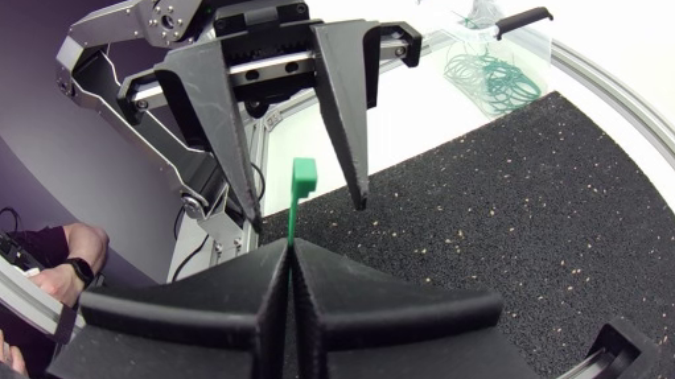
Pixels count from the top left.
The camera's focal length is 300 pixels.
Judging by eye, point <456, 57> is 0.461 meters from the camera.
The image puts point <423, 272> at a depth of 0.338 meters.
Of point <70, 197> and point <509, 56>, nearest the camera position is point <509, 56>.
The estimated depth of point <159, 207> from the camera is 1.628 meters.
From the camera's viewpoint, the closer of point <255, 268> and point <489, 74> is point <255, 268>.
